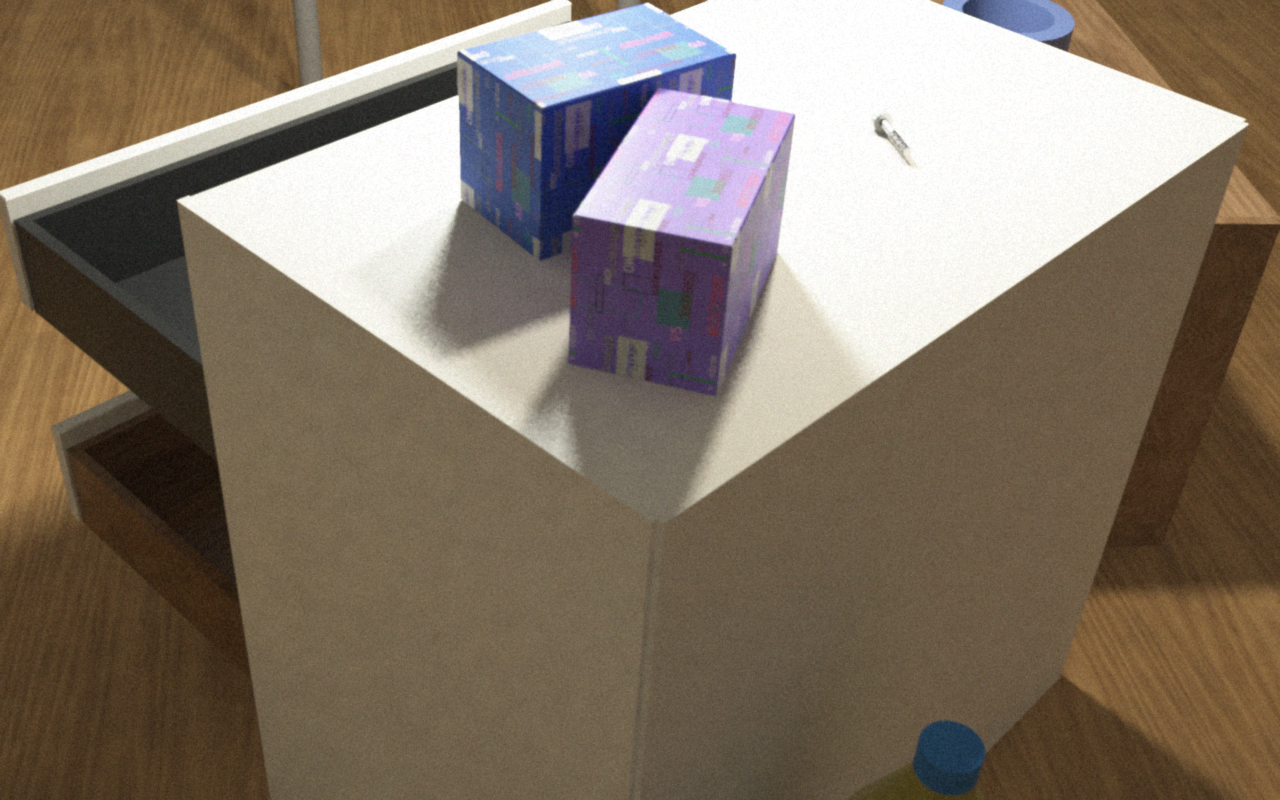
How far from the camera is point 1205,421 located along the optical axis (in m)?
1.161

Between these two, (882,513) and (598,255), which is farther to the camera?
(882,513)

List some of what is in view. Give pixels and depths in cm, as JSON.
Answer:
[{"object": "bolt", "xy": [885, 124], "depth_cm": 79.1}]

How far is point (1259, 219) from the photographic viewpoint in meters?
1.054

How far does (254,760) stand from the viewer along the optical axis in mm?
1014

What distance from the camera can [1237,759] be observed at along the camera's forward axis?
1.064 m

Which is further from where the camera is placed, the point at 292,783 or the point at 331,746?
the point at 292,783

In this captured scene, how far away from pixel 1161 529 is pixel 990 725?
0.304 m

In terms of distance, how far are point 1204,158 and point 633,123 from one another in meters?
0.342

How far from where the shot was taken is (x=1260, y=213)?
106.2 cm

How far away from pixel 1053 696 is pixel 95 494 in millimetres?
710

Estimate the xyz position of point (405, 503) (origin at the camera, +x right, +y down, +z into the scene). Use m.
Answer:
(-0.107, 0.047, 0.667)

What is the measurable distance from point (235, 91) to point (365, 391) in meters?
1.285

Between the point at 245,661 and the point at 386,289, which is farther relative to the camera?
the point at 245,661

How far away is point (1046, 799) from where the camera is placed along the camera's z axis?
1.026m

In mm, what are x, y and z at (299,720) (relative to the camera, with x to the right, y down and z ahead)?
(-205, 193, 879)

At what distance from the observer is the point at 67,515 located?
1.198m

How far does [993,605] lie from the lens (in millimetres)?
899
